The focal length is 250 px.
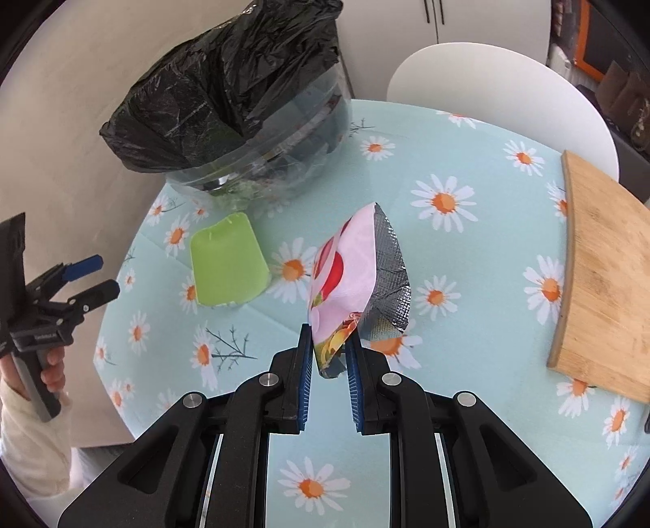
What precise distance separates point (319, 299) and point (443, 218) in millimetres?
153

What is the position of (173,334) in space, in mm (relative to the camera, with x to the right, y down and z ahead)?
(-181, 78, 255)

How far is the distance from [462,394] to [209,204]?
1.097 ft

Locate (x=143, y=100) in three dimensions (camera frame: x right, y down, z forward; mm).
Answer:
(-114, -107, 98)

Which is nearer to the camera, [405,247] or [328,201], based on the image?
[405,247]

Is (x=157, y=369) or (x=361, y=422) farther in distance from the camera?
(x=157, y=369)

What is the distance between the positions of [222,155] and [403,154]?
0.604 feet

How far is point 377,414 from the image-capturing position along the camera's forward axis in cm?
6.5

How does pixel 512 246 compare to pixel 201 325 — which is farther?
pixel 201 325

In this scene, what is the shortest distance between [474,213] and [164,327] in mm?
368

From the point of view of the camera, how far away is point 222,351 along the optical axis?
22.8 cm

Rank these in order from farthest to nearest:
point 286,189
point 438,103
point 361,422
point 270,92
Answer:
point 438,103, point 286,189, point 270,92, point 361,422

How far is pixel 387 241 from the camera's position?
10.8 cm

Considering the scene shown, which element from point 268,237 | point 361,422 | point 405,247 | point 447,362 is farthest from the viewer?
point 268,237

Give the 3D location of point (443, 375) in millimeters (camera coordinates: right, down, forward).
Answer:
(92, 81, 164)

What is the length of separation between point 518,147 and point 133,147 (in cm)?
38.4

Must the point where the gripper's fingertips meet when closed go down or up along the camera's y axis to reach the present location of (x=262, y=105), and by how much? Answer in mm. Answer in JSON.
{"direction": "up", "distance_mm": 136}

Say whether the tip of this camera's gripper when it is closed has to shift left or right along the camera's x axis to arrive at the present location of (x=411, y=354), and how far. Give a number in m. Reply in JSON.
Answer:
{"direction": "right", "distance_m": 0.066}

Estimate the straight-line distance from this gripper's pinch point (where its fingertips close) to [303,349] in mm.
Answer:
34

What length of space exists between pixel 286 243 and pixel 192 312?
136 mm

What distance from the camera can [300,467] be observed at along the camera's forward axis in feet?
0.552

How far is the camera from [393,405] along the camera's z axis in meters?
0.068

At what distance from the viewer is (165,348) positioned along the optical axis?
0.832ft

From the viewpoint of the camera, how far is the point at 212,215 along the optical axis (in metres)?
0.297

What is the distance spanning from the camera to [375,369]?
8.4 centimetres

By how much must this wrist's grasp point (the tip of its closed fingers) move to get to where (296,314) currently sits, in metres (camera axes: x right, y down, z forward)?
(-0.025, 0.003, 0.088)

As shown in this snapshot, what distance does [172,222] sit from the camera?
325mm
